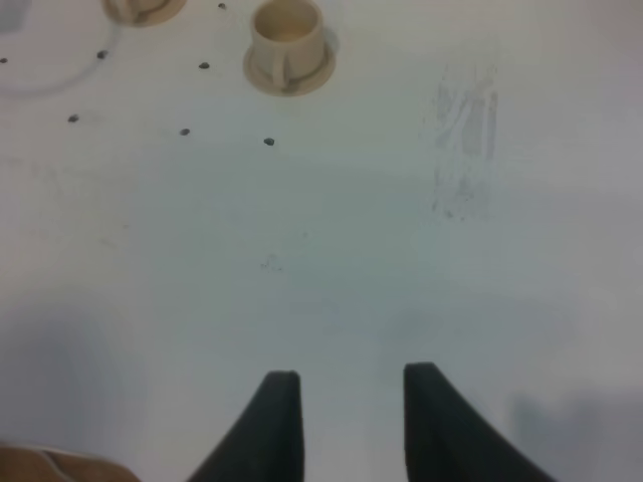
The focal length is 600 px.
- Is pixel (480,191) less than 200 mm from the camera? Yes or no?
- No
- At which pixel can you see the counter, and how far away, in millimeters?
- (352,252), 387 mm
